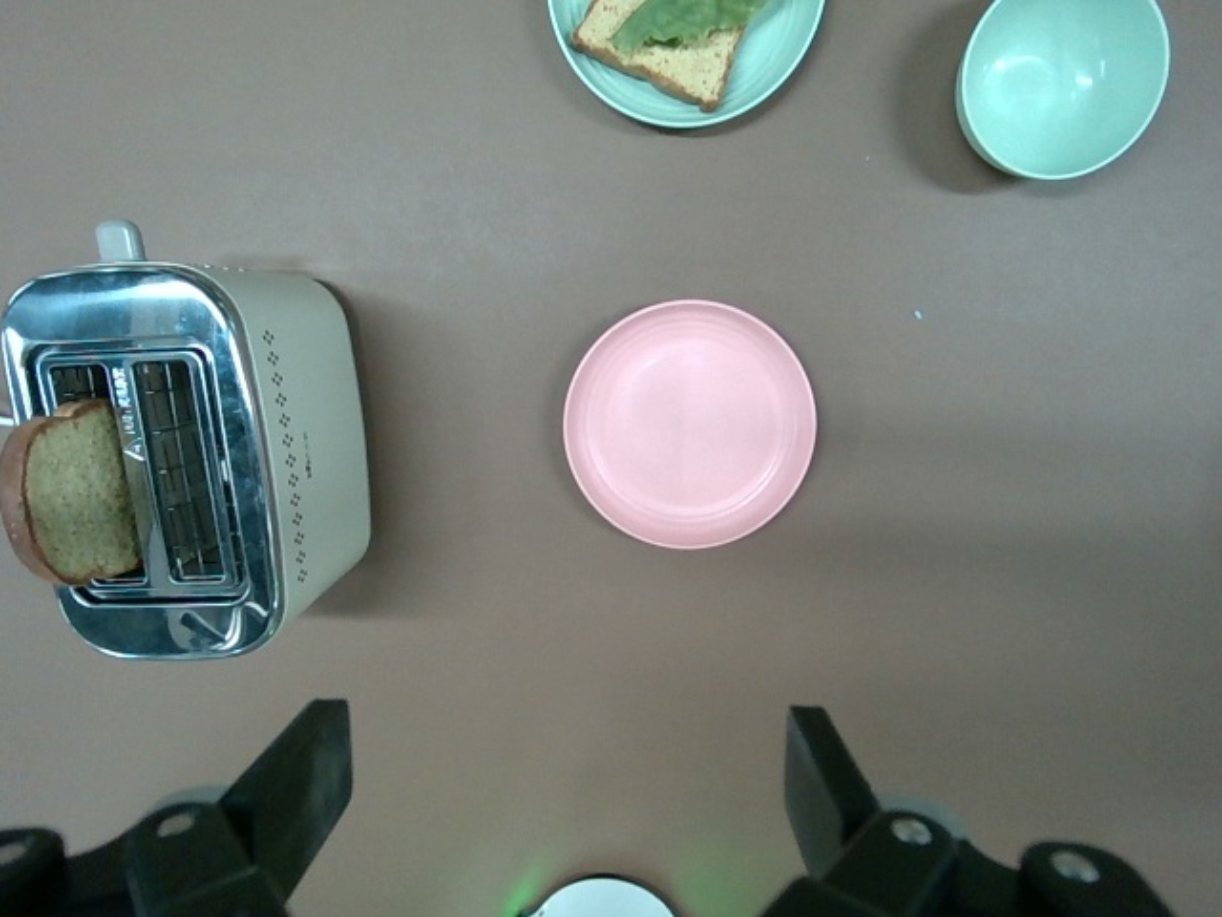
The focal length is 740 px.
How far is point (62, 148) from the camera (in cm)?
58.5
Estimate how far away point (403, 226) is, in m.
0.59
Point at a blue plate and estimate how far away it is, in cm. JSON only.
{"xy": [778, 37], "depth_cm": 53.3}
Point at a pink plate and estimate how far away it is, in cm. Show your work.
Location: (690, 409)
Edge pixels: (564, 424), (816, 424)
Apparent size = 816 − 564 = 252 px
Actual size ≈ 20.2 cm
Distance from the camera = focal length × actual size ÷ apparent size = 740 × 20.2 ÷ 252 = 59.3 cm
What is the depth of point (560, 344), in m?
0.60
